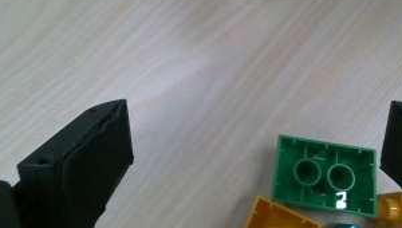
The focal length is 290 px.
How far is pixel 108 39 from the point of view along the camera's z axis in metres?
0.201

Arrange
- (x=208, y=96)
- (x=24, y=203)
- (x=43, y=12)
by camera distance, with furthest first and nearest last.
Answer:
(x=43, y=12) > (x=208, y=96) > (x=24, y=203)

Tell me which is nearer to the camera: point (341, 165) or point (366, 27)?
point (341, 165)

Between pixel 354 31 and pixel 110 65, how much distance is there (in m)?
0.163

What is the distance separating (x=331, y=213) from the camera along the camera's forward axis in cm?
15.1

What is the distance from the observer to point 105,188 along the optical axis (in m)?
0.082

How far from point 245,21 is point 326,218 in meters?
0.130

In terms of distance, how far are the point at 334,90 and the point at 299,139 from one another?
0.054 meters

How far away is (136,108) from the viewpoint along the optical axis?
183mm

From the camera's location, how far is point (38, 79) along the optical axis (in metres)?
0.197

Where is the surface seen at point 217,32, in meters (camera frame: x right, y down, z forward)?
(0.012, -0.055, 0.193)

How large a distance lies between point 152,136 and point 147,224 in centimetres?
4.8

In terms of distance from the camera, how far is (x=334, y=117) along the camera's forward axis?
167 millimetres

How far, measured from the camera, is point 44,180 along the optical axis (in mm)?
65

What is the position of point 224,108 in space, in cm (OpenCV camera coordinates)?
(1.5, -0.3, 17.6)

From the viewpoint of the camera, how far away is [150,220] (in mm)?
162

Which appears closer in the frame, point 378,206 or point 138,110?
point 378,206
